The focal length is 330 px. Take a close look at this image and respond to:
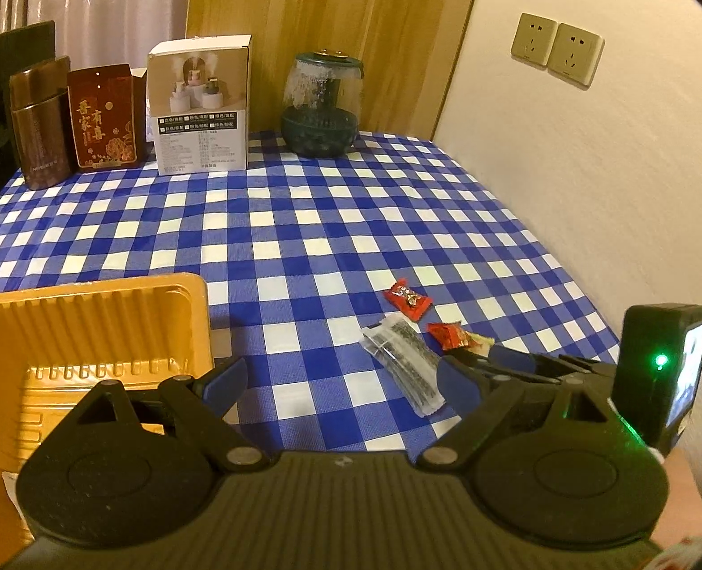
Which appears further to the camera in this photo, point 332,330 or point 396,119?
point 396,119

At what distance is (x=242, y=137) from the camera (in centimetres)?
40.6

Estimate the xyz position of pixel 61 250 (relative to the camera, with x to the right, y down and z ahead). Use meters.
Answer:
(-0.328, -0.038, 0.271)

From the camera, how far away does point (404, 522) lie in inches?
1.72

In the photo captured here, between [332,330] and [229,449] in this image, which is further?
[332,330]

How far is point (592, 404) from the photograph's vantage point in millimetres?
72

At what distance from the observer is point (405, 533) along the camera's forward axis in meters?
0.041

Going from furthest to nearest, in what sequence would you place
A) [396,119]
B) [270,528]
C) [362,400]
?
[396,119] → [362,400] → [270,528]

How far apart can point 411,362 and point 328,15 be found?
0.541 metres

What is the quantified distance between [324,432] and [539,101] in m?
0.535

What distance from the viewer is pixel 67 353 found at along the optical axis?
0.189 meters

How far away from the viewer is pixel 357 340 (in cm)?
27.9

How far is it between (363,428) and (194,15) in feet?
1.923

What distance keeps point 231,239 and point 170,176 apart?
0.177 m

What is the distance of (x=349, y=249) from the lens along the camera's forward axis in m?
0.361

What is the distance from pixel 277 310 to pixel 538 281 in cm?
32.6

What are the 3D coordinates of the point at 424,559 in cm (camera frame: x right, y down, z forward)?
(1.1, 4.0, 3.6)

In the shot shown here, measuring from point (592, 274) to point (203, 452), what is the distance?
0.491m

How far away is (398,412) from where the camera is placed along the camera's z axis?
238 millimetres

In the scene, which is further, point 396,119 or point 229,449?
point 396,119

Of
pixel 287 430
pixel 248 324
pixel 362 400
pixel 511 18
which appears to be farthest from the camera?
pixel 511 18

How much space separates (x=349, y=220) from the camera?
0.399m

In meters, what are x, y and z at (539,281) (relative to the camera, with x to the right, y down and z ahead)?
(0.247, -0.003, 0.388)
